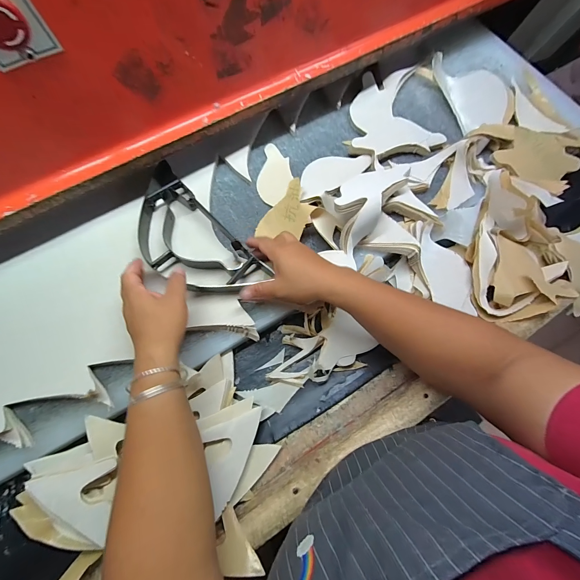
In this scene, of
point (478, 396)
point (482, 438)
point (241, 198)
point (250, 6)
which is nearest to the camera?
point (482, 438)

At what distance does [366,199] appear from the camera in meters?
0.406

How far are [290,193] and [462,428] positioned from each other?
364mm

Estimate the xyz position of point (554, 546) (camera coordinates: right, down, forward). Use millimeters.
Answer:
(135, 131, 148)

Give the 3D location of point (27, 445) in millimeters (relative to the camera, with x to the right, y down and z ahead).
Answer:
(-335, 199, 372)

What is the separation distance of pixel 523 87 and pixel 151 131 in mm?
668

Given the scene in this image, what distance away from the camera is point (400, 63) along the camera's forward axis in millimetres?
567

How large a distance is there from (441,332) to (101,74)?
1.553 ft

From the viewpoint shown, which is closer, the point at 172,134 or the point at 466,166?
the point at 172,134

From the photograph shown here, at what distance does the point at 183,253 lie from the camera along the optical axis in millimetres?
445

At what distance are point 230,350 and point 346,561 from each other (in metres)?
0.285

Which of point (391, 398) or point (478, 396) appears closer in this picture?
point (478, 396)

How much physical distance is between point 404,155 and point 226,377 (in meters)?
0.479

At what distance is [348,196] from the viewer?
16.76 inches

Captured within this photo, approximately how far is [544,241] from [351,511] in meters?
0.485

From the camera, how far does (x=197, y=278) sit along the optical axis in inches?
17.15

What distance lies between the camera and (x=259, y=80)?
433mm

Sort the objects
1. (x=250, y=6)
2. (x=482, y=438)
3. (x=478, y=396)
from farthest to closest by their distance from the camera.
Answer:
(x=250, y=6) → (x=478, y=396) → (x=482, y=438)

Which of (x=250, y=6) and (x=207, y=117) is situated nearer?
(x=250, y=6)

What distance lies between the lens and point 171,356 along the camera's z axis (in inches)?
12.65

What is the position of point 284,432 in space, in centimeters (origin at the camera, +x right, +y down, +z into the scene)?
(-0.8, 19.3, 39.4)

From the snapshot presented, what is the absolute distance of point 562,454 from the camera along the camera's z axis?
207 mm

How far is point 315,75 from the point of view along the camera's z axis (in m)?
0.450
